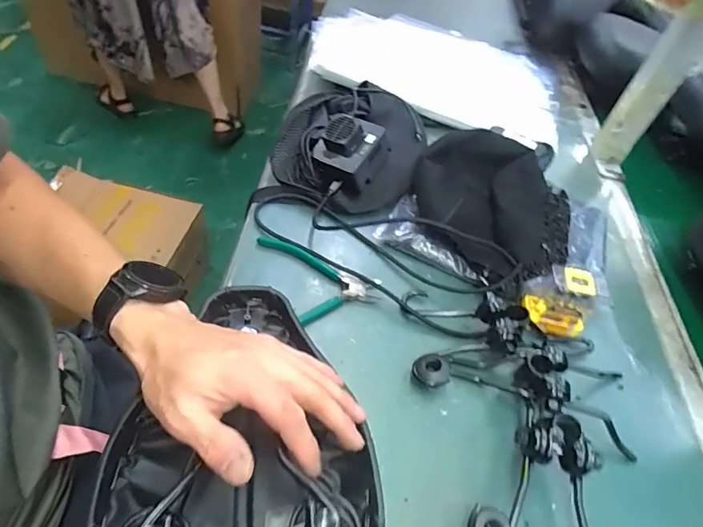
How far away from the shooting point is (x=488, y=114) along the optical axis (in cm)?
102.3

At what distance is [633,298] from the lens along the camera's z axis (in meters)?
0.588

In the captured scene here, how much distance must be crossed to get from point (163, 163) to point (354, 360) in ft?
4.977

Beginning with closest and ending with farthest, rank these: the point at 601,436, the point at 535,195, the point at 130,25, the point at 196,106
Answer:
the point at 601,436 → the point at 535,195 → the point at 130,25 → the point at 196,106

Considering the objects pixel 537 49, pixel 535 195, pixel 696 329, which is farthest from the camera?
pixel 537 49

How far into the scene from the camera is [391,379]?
1.488 ft

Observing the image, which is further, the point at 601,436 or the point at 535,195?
the point at 535,195

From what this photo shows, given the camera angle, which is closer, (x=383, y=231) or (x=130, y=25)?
(x=383, y=231)

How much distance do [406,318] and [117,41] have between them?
1.384 m

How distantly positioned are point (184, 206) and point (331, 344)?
2.836 feet

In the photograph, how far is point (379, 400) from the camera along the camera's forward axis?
43.7 centimetres

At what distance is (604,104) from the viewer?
34.22 inches

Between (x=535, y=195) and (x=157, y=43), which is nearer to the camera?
(x=535, y=195)

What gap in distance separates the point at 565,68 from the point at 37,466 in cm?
107.9

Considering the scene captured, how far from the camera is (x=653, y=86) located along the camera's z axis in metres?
0.651

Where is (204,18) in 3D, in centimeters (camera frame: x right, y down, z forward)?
(-45.4, -75.6, 142.9)

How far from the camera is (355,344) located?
475mm

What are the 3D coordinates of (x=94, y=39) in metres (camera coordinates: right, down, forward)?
(-0.772, -0.673, 1.392)

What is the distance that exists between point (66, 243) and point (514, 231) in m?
0.451

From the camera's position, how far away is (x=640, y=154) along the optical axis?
0.862 m

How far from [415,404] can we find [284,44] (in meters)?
1.980

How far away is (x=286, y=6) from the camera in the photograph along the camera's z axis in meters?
1.867

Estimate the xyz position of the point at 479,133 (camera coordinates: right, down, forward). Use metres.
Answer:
(0.176, -0.179, 0.636)
